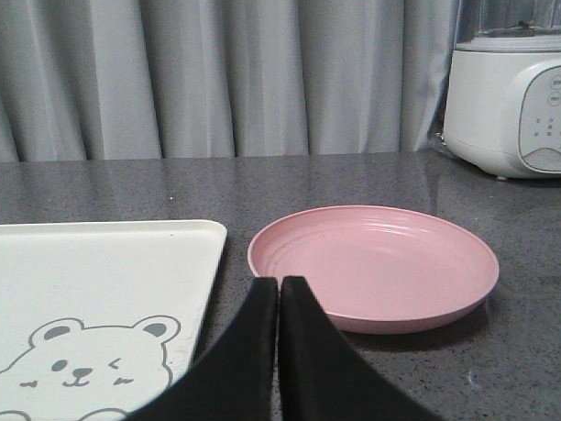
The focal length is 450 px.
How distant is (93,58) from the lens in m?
0.741

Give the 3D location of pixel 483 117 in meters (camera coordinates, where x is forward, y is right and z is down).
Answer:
(0.599, 0.267, -0.122)

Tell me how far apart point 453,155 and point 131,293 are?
54.4 centimetres

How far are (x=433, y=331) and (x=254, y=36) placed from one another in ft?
1.868

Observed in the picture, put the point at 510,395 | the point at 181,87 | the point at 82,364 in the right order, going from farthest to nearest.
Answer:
the point at 181,87 → the point at 82,364 → the point at 510,395

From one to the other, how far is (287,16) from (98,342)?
0.561 m

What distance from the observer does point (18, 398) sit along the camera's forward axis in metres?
0.273

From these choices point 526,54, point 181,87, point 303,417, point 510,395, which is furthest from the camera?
point 181,87

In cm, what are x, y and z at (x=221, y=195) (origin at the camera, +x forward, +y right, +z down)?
(60.8, -7.9, -2.0)

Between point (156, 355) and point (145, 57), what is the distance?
558mm

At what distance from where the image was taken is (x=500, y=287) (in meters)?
0.375

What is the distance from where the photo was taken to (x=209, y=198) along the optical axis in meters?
0.598

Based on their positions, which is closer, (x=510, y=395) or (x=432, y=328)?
(x=510, y=395)

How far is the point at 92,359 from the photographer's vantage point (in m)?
0.303

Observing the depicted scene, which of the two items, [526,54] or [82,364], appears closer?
[82,364]

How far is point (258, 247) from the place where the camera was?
0.403m

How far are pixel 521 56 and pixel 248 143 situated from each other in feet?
1.423

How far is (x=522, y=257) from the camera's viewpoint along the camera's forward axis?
42.2cm

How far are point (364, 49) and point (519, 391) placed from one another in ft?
1.920

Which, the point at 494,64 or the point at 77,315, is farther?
the point at 494,64

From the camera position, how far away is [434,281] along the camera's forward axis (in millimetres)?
371

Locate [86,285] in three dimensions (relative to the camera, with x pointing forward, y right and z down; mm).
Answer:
(391, -165, 64)

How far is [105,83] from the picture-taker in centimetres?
74.6
